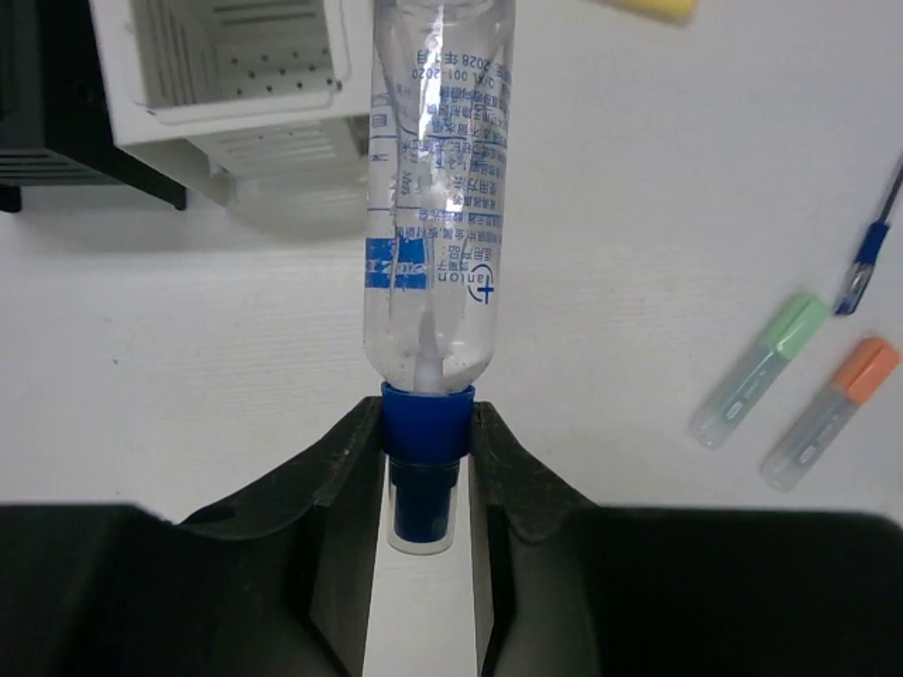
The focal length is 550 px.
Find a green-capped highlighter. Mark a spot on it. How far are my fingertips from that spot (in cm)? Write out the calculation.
Where the fingertips would meet: at (425, 410), depth ≈ 14.9 cm
Green-capped highlighter: at (804, 313), depth ≈ 35.1 cm
Forward = object depth − fingertip depth = 35.1 − 14.9 = 20.2 cm
Right of the fingertips ≈ 23.6 cm
Down from the fingertips ≈ -3.8 cm
Distance = √(forward² + right² + down²) = √(20.2² + 23.6² + (-3.8)²) = 31.3 cm
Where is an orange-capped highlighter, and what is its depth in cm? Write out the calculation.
Location: (872, 360)
Opposite edges: (771, 485), (888, 343)
Apparent size = √((888 − 771)² + (485 − 343)²) = 184 px
Actual size ≈ 11.6 cm
Depth = focal length × actual size / apparent size = 550 × 11.6 / 184 = 34.7 cm
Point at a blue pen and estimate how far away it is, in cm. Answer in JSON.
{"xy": [867, 257], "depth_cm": 35.3}
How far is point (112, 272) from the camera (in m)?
0.339
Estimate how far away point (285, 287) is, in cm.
34.4
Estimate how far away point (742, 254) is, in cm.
35.6
